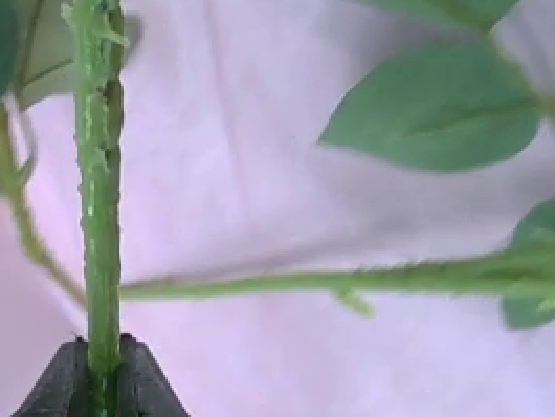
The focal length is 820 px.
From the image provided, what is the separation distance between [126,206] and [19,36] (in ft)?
0.40

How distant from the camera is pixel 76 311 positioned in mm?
409

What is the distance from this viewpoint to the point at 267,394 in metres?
0.32

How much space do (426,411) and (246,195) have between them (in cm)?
8.1

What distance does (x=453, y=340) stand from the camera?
0.22 metres

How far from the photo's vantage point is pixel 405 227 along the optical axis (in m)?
0.20

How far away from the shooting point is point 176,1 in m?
0.21

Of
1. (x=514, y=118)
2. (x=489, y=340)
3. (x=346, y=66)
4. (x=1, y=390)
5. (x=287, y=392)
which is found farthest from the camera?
(x=1, y=390)

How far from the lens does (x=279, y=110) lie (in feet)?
0.68

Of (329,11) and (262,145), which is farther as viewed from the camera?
(262,145)

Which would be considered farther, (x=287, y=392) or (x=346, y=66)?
(x=287, y=392)

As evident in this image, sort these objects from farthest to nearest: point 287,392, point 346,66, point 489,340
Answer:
1. point 287,392
2. point 489,340
3. point 346,66

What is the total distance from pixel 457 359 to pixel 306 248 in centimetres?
4.9

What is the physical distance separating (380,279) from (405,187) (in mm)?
29

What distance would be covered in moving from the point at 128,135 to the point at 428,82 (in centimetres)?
12.9

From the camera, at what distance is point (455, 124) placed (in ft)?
0.56

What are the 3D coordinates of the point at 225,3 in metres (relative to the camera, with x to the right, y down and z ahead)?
(-0.013, -0.049, 0.198)

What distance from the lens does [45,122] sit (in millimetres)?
309

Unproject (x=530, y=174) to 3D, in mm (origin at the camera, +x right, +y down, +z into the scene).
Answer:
(48, -6, 170)

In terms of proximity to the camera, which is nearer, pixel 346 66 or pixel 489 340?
pixel 346 66

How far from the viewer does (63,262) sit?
0.39m

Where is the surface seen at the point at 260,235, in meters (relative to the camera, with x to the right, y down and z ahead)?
(-0.005, 0.008, 0.250)

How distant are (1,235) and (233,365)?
0.514ft
